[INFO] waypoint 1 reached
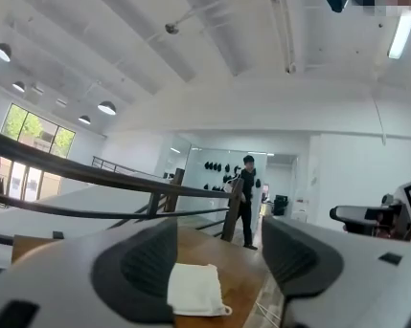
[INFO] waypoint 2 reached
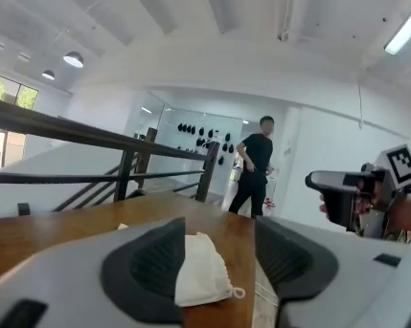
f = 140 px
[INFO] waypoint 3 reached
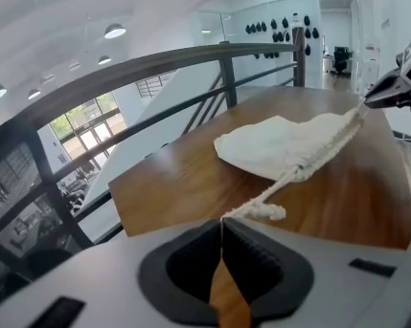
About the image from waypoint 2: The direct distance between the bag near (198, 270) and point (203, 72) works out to 10.0 feet.
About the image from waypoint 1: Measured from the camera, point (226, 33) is 7.1 feet away.
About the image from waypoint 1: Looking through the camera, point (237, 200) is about 8.0 feet away.
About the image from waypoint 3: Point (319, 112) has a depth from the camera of 1.3 feet.
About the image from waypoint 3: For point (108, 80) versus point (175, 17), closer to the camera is point (108, 80).
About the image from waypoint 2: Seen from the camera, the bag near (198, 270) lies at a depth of 1.0 feet.
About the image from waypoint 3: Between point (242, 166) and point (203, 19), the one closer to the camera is point (242, 166).
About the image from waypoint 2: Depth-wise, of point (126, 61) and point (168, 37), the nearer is point (168, 37).
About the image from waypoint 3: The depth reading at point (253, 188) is 0.8 feet.
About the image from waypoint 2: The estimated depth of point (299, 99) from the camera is 6.2 feet.
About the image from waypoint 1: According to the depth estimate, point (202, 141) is 18.4 feet from the camera.
